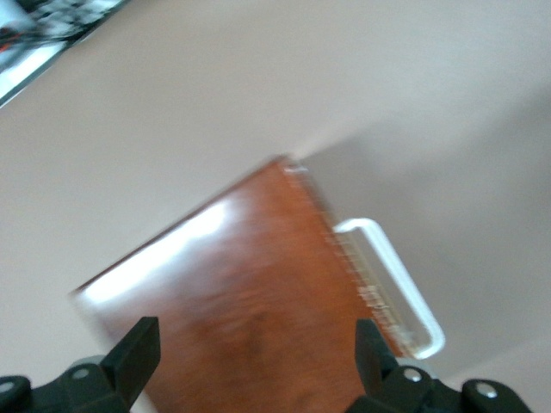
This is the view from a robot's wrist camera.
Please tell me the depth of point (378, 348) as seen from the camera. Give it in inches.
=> That's 5 in.
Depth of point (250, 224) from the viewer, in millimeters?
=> Somewhere near 303 mm.
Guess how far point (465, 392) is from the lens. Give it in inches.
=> I'd estimate 4 in.
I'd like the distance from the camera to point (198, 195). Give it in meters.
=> Looks like 0.53 m.
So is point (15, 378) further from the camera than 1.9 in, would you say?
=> Yes.
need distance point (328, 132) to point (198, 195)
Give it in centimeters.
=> About 22 cm apart.
